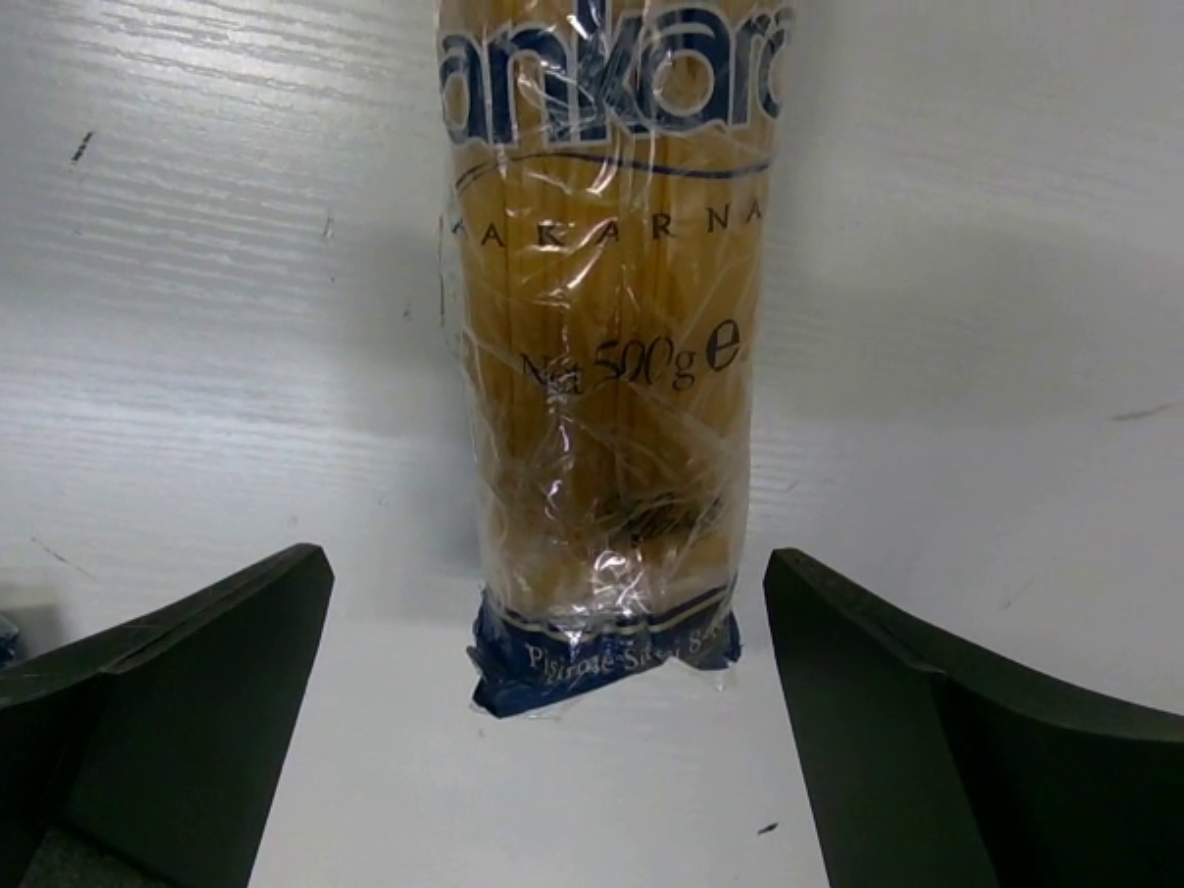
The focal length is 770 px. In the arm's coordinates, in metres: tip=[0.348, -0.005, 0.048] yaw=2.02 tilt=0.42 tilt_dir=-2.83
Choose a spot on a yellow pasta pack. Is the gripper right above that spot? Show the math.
Yellow pasta pack: pixel (610, 122)
Where the gripper would land: (544, 563)
Offset right in the picture: about 0.011 m
Offset up in the picture: about 0.079 m
Picture right, in the arm's axes = (cos(yaw), sin(yaw)) = (cos(2.02), sin(2.02)) = (-0.434, 0.901)
Picture up, in the arm's axes = (-sin(yaw), cos(yaw)) = (-0.901, -0.434)
Move = offset right * picture right + offset up * picture up = 0.011 * (-0.434, 0.901) + 0.079 * (-0.901, -0.434) = (-0.076, -0.024) m
New position = tip + move = (0.348, -0.005) + (-0.076, -0.024) = (0.272, -0.029) m
Length of the move = sqrt((-0.076)^2 + (-0.024)^2) = 0.080 m
Lined up (within 0.02 m)? 0.080 >= 0.02, so no
